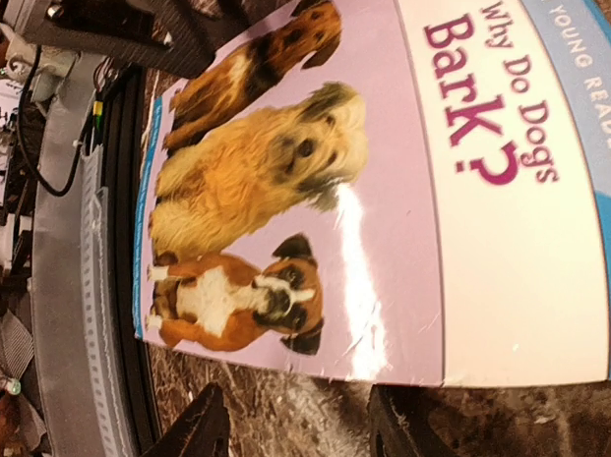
range to the point at <111, 84>: 10in.
book in view: Yes.
the point at <477, 49> z-depth: 3in.
